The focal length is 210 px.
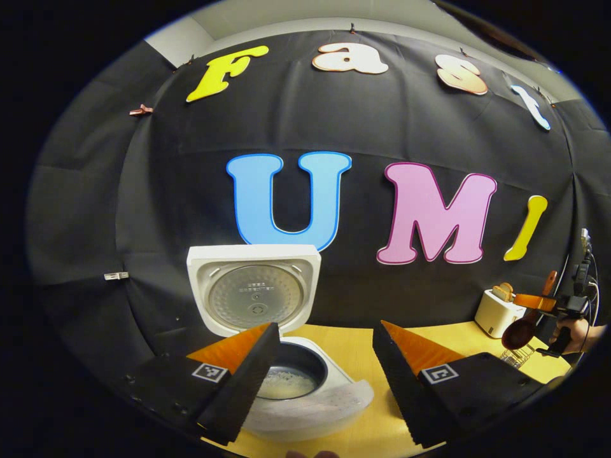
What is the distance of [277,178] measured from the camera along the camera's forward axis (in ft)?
1.733

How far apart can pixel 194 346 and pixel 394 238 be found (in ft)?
2.918

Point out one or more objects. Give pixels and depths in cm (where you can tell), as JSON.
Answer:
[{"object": "wire holder", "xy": [517, 357]}, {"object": "toaster", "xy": [497, 311]}, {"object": "cooker", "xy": [309, 394]}, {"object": "worktop", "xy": [354, 346], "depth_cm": 56.8}]

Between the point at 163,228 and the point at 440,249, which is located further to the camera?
the point at 163,228

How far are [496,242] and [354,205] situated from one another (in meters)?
0.517

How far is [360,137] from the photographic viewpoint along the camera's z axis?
0.471m

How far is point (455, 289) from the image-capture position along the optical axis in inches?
21.25

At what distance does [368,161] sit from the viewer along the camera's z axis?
1.579 feet

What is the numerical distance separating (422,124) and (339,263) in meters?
0.518

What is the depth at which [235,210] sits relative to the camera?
1.848ft

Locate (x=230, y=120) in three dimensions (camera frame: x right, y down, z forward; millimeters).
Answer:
(-236, -371, 509)

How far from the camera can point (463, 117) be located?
38.3 centimetres

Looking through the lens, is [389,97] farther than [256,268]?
Yes

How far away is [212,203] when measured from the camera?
0.570 meters

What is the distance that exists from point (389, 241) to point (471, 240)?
0.276m

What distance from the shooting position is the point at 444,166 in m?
0.441

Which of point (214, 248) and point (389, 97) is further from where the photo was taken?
point (389, 97)

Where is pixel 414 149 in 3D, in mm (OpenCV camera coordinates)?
(282, -244, 450)
